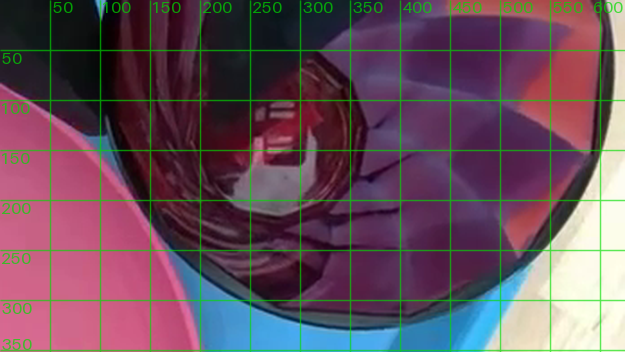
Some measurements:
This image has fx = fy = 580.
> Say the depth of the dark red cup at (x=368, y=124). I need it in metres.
about 0.114 m
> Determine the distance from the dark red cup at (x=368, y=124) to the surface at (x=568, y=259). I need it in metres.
about 0.160 m
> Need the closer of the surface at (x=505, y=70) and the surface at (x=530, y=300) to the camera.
the surface at (x=505, y=70)
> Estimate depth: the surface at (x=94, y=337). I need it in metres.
about 0.193 m
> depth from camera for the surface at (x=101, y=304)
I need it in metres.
about 0.191 m
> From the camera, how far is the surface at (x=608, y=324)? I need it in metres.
about 0.242 m
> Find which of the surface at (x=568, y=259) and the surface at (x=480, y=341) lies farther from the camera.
the surface at (x=568, y=259)
